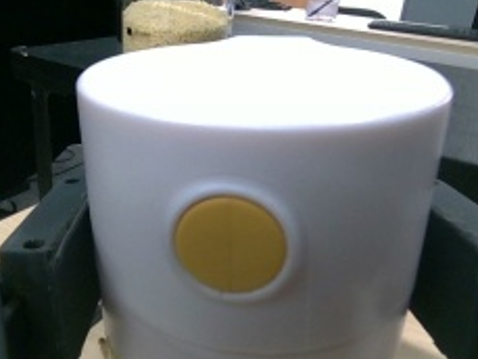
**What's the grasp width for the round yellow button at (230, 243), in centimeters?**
1.5 cm

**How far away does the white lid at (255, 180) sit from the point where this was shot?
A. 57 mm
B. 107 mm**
A. 57 mm

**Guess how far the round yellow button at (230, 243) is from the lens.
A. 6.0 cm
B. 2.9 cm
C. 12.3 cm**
A. 6.0 cm

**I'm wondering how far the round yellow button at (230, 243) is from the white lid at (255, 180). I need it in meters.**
0.010 m

